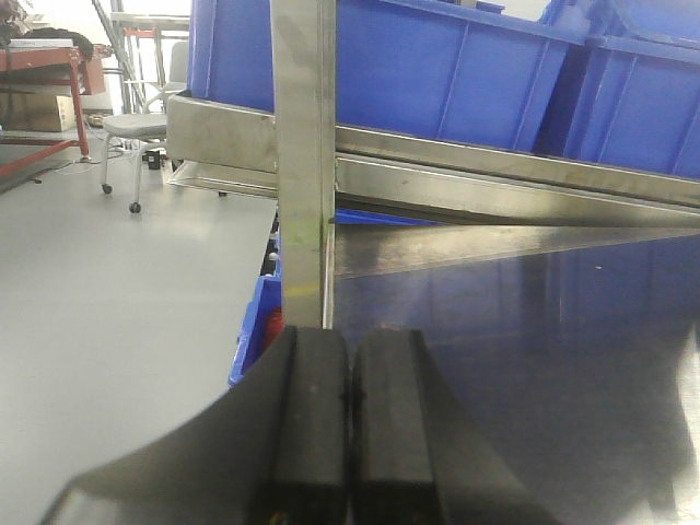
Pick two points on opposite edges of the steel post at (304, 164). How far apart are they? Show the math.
True size ~ 6.2 cm
Edges: (278, 164), (335, 164)
Size in pixels = 335 - 278 = 57 px
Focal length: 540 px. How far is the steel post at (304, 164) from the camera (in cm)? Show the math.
Distance = focal length * true size / size in pixels = 540 * 6.2 / 57 = 58.7 cm
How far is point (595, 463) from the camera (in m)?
0.291
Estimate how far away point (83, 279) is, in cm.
203.6
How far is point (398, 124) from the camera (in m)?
0.677
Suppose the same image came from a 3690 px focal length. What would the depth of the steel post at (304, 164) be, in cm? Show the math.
Distance = focal length * true size / size in pixels = 3690 * 6.2 / 57 = 401.4 cm
